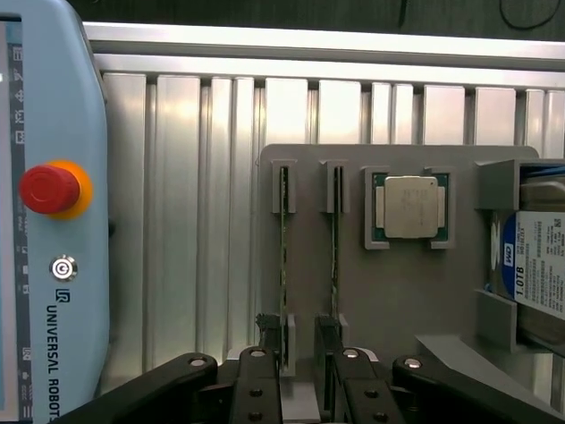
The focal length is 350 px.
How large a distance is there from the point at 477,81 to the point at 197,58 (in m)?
0.212

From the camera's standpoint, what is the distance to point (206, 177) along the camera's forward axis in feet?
0.861

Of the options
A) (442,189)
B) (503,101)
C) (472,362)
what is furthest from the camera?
(503,101)

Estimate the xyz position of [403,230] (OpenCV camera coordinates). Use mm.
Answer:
(84, 13, 244)

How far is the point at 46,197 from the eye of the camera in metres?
0.201

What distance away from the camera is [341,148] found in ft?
0.844

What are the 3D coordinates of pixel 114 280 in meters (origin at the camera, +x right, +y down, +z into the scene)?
(-0.124, 0.051, 0.258)

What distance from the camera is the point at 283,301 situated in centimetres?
24.4

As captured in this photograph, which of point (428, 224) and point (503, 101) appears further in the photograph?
point (503, 101)

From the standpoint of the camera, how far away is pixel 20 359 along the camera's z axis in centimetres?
22.9

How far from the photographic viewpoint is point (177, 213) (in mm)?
261

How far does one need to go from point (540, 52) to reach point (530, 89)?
0.095ft

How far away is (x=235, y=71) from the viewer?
0.260 m

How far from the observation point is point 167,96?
259mm

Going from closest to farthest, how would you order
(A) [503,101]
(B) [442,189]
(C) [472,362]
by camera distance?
(C) [472,362]
(B) [442,189]
(A) [503,101]

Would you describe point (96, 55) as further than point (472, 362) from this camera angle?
Yes

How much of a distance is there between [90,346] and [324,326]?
0.169 m

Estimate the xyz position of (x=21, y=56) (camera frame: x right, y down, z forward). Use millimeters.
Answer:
(-162, -96, 218)

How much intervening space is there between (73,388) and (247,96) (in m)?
0.232

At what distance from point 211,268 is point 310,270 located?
0.242 ft

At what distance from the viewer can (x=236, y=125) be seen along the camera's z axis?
10.29 inches

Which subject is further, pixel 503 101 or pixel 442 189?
pixel 503 101

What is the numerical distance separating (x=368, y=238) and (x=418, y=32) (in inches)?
44.43
